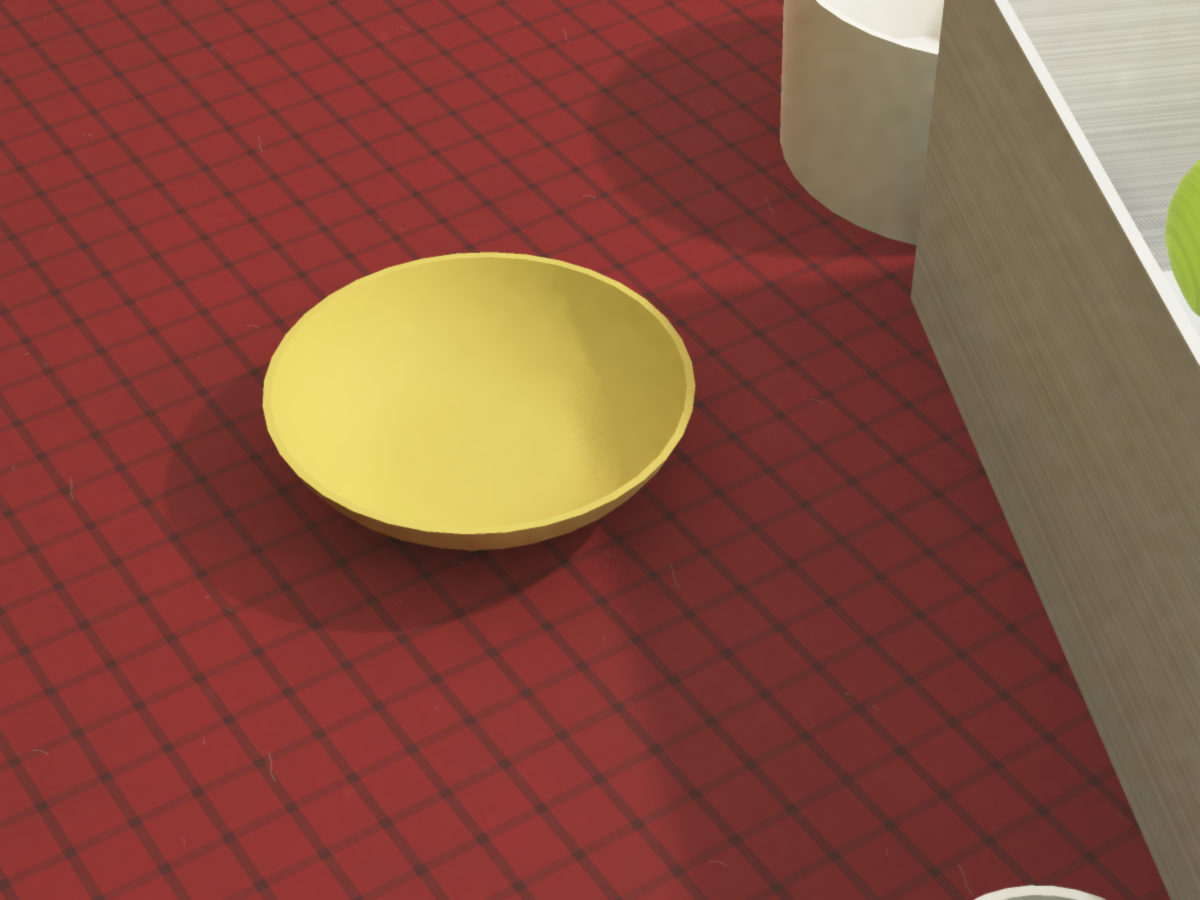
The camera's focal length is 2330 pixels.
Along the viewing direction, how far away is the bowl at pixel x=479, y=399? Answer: approx. 90 cm
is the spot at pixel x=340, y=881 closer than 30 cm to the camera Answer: no
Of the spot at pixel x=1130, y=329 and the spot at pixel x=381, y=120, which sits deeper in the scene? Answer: the spot at pixel x=381, y=120
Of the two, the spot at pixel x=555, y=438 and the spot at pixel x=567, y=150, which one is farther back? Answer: the spot at pixel x=567, y=150
